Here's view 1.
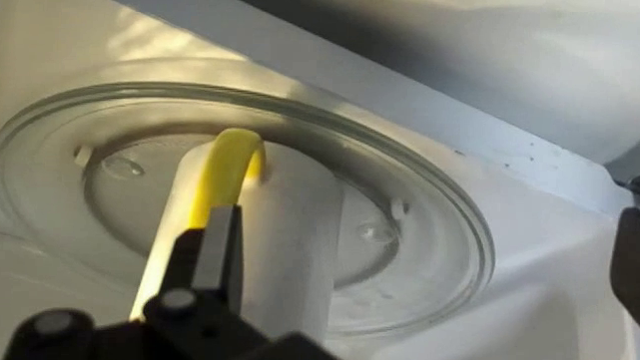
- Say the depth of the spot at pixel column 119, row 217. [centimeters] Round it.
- around 38 centimeters
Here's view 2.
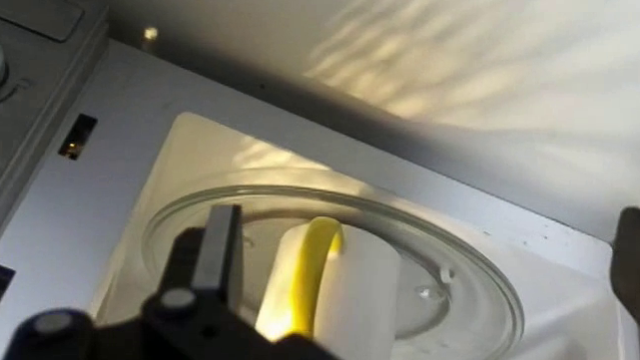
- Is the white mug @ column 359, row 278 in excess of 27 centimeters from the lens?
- yes
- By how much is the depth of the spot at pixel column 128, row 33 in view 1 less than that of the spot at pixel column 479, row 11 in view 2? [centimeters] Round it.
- 7 centimeters
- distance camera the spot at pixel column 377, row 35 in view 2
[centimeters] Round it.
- around 35 centimeters
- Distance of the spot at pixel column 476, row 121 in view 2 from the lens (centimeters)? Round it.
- around 39 centimeters
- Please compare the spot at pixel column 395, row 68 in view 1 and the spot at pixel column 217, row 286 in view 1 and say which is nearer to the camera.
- the spot at pixel column 217, row 286 in view 1
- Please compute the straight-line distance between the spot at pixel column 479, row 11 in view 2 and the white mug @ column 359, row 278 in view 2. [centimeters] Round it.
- around 16 centimeters
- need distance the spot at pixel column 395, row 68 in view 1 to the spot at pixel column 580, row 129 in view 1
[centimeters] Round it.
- around 10 centimeters
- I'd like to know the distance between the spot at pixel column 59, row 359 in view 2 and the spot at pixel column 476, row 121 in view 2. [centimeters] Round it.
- around 32 centimeters
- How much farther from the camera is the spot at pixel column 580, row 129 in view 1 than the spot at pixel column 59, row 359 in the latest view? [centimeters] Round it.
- 23 centimeters
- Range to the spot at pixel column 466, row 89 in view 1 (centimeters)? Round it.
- around 32 centimeters
